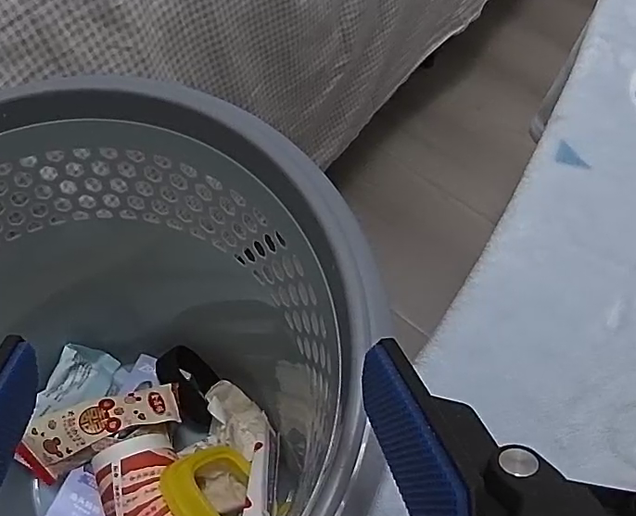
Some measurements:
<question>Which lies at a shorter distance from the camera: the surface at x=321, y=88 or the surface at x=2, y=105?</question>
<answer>The surface at x=2, y=105</answer>
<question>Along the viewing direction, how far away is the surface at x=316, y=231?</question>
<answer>20 centimetres</answer>
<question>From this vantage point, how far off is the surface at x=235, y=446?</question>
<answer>36 centimetres</answer>
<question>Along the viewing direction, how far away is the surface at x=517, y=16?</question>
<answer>101 centimetres</answer>
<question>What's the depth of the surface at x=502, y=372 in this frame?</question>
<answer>19 centimetres</answer>
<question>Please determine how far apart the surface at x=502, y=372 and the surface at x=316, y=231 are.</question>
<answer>8 centimetres</answer>
